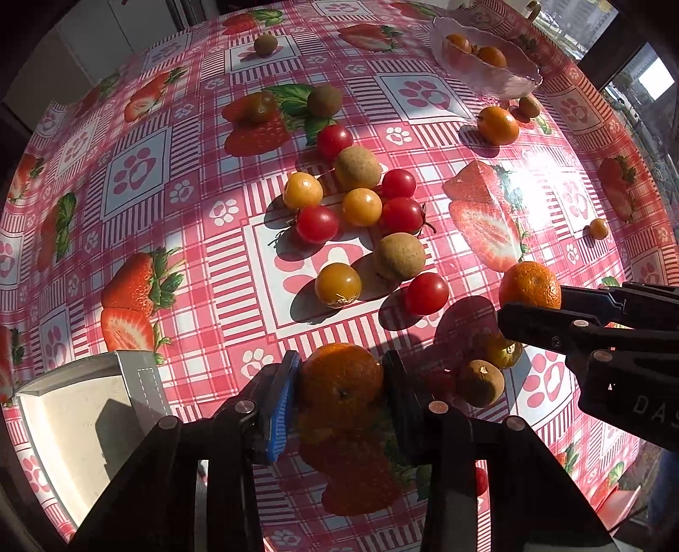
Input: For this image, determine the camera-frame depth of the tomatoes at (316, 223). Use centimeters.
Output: Approximately 13.2cm
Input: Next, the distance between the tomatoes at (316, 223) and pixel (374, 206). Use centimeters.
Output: Approximately 3.3cm
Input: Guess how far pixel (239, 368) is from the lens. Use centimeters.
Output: Approximately 13.4cm
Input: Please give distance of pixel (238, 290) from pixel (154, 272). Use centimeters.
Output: Approximately 6.5cm
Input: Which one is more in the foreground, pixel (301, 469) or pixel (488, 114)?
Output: Pixel (301, 469)
